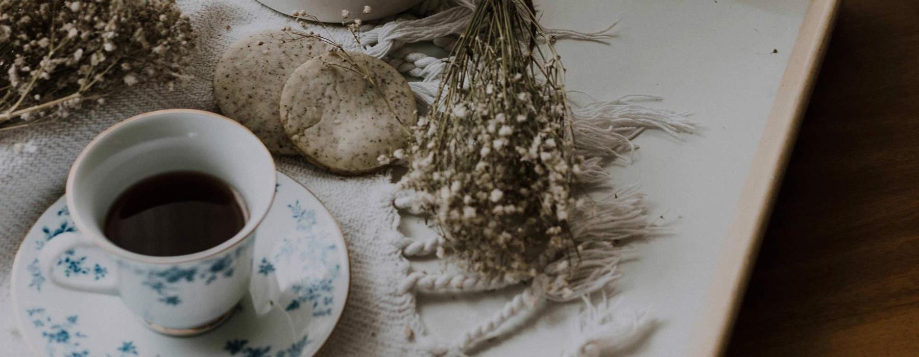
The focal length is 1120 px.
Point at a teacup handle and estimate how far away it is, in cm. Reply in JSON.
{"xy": [72, 283], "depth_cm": 41.2}
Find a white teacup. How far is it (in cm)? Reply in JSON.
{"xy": [169, 276], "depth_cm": 38.9}
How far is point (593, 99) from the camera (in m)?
0.551
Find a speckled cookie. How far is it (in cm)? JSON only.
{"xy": [346, 113], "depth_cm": 52.0}
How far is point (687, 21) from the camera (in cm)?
59.3
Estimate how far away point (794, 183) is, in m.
0.512
